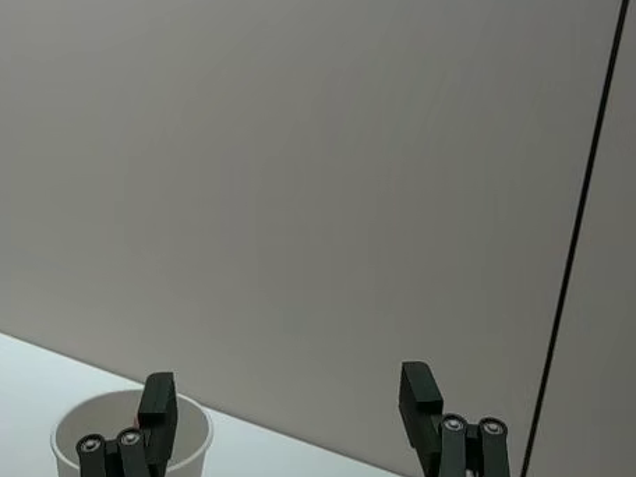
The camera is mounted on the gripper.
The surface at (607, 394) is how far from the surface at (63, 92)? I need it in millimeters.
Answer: 547 millimeters
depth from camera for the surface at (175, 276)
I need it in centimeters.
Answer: 52.7 centimeters
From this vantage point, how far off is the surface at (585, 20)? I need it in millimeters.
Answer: 371 millimeters
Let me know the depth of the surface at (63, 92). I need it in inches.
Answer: 21.0 inches
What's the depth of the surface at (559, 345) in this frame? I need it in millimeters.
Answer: 417 millimeters
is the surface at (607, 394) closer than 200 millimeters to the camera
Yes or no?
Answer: no
